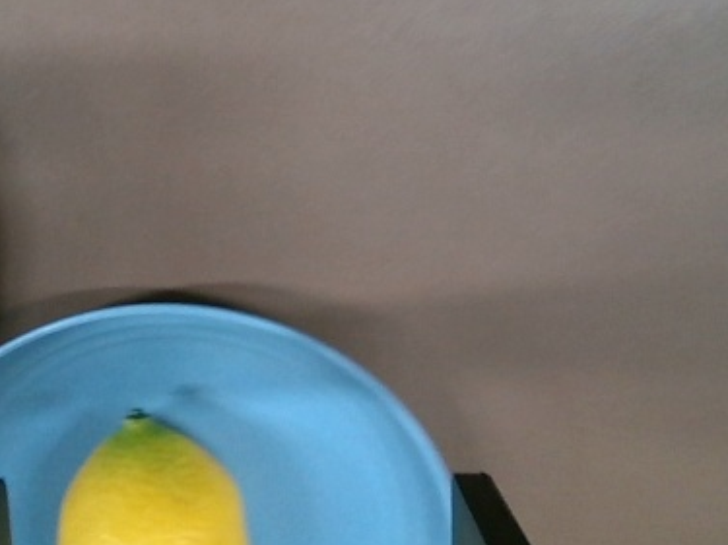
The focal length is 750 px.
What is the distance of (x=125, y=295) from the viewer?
0.253 m

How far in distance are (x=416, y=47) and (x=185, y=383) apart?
0.136 meters

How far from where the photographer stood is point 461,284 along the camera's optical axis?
26.6 cm

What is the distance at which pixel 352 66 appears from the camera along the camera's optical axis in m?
0.239

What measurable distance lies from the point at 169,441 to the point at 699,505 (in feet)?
0.661

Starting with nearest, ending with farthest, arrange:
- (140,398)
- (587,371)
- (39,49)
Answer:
(39,49) → (140,398) → (587,371)

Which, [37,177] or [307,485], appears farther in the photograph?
[307,485]

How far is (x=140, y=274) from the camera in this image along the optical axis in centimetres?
25.2

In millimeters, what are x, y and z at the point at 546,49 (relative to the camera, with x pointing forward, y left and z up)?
(244, -58, 72)

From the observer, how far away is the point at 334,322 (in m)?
0.265

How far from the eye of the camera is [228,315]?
0.763 ft

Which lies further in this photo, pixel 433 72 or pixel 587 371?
pixel 587 371

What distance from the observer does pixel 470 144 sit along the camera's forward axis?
0.251 m

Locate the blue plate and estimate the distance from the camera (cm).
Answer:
(317, 423), 26.5 cm

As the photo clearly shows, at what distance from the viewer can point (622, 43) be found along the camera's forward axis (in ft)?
0.809

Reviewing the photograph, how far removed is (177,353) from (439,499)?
0.101m

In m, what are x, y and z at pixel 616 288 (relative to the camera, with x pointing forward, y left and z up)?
(0.273, -0.087, -0.005)

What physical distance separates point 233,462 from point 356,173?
0.112 meters
